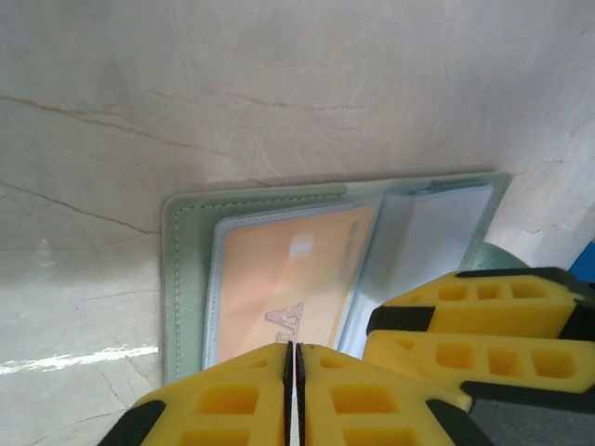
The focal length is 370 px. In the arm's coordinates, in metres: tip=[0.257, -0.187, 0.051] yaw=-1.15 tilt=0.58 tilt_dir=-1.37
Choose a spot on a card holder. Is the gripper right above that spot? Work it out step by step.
Card holder: at (186, 279)
Spot straight below the gripper: (236, 286)
Gap right in the picture ≈ -0.014 m
Gap up in the picture ≈ 0.007 m
Picture right, in the arm's axes = (cos(yaw), sin(yaw)) = (cos(-1.15), sin(-1.15)) = (0.408, -0.913)
Picture up, in the arm's axes = (-sin(yaw), cos(yaw)) = (0.913, 0.408)
Move = gap right * picture right + gap up * picture up = -0.014 * (0.408, -0.913) + 0.007 * (0.913, 0.408) = (0.001, 0.016) m
Goal = tip + move = (0.257, -0.187) + (0.001, 0.016) = (0.258, -0.171) m
Distance to move = sqrt(0.001^2 + 0.016^2) = 0.016 m
Lined up (within 0.02 m)? 0.016 < 0.02, so yes
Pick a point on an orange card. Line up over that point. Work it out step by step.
Orange card: at (279, 269)
Spot straight below the gripper: (236, 286)
Gap right in the picture ≈ 0.016 m
Gap up in the picture ≈ -0.001 m
Picture right, in the arm's axes = (cos(yaw), sin(yaw)) = (cos(-1.15), sin(-1.15)) = (0.408, -0.913)
Picture up, in the arm's axes = (-sin(yaw), cos(yaw)) = (0.913, 0.408)
Move = gap right * picture right + gap up * picture up = 0.016 * (0.408, -0.913) + (-0.001) * (0.913, 0.408) = (0.006, -0.015) m
Goal = tip + move = (0.257, -0.187) + (0.006, -0.015) = (0.263, -0.202) m
Distance to move = sqrt(0.006^2 + (-0.015)^2) = 0.016 m
Already lined up (within 0.02 m)? 0.016 < 0.02, so yes
